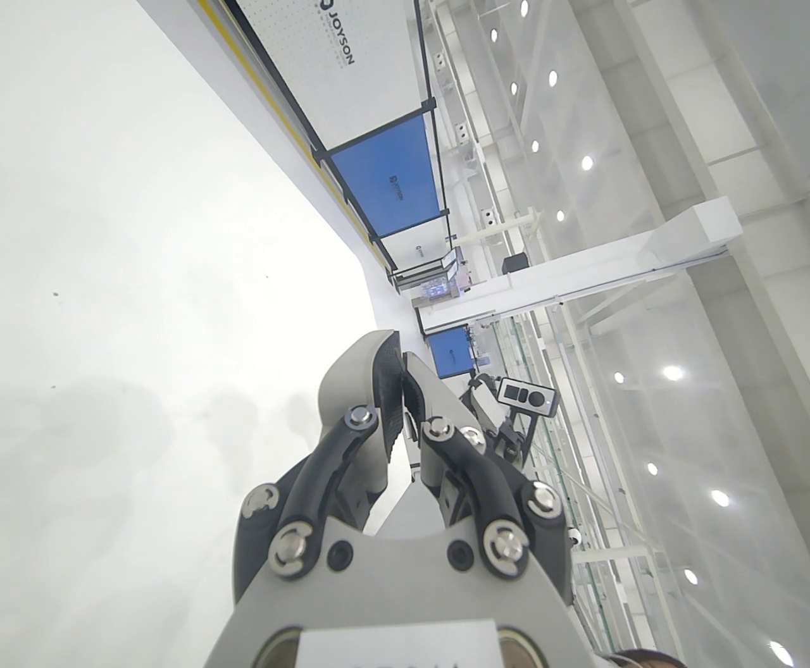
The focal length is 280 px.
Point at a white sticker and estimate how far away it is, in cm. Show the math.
Location: (448, 643)
Opposite edges: (299, 643), (498, 643)
Apparent span = 498 − 299 = 199 px
True span ≈ 3.2 cm
Depth = focal length × true span / apparent span = 280 × 3.2 / 199 = 4.5 cm
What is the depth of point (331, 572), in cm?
5.6
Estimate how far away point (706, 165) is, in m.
2.167
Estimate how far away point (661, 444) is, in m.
3.328
